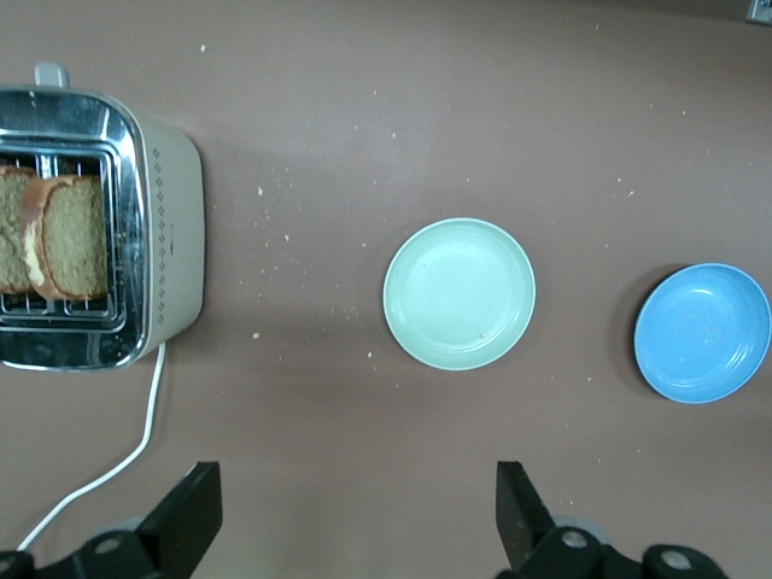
In this photo, is the gripper on the left or the right side of the slice?
Answer:
right
For the gripper to line itself up with the toaster, does it need to move left or right?
Answer:
left
Is the gripper's fingertip position past the toaster after moving 5 inches forward?
Answer:
no
Along the gripper's pointing axis, does a displacement of 3.6 inches leave the fingertips short of the plane level with the slice?
Answer:
yes
